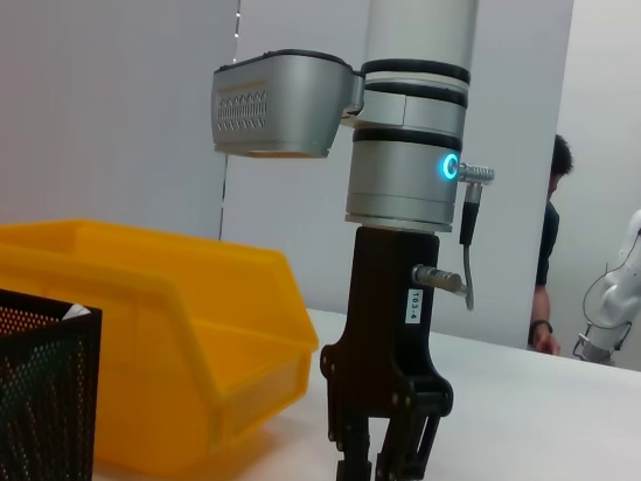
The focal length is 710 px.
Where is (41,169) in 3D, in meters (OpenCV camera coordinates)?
(-0.241, -0.061, 0.620)

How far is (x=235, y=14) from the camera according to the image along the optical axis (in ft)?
2.913

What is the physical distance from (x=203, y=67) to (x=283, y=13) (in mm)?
125

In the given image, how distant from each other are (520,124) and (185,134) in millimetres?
384

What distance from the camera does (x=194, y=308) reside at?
52.8 cm

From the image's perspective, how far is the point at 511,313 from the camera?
0.838 meters

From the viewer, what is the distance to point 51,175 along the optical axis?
631 mm

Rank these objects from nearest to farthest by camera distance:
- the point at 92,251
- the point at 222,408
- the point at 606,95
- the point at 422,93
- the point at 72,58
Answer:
1. the point at 422,93
2. the point at 222,408
3. the point at 92,251
4. the point at 72,58
5. the point at 606,95

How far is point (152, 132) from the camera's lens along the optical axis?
761 millimetres

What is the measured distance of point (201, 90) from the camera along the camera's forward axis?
2.757 feet

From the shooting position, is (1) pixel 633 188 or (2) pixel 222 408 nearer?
(2) pixel 222 408

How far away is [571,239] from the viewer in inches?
91.80

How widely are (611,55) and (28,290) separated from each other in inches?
86.04

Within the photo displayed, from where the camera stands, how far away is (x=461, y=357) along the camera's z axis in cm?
72.9

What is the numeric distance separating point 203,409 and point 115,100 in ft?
1.344

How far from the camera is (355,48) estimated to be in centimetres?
85.6

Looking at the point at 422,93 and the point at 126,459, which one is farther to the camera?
the point at 126,459

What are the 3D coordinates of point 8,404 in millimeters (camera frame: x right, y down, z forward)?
(-127, 67, 293)

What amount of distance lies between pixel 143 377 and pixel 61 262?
3.18 inches

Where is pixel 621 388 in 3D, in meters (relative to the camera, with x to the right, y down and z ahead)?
(0.284, 0.140, 0.679)

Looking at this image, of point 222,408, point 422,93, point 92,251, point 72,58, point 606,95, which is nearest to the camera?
point 422,93

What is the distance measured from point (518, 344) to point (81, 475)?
605 millimetres

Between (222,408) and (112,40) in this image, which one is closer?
(222,408)
